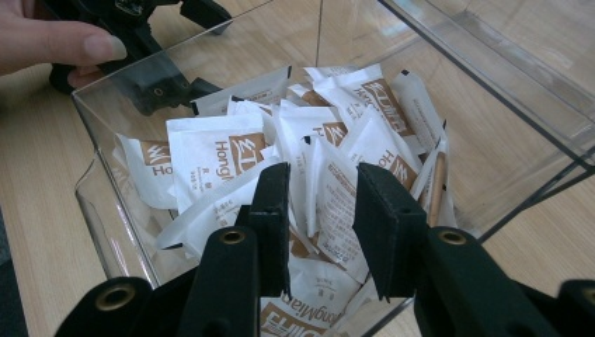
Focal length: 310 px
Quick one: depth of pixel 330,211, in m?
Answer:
0.138 metres
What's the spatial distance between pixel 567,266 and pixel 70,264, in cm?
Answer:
31.8 centimetres
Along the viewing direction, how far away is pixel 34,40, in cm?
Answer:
16.6 centimetres
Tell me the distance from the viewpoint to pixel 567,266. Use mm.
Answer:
194 millimetres
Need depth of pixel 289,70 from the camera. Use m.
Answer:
0.200 metres
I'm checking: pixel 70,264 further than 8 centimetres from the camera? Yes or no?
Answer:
yes
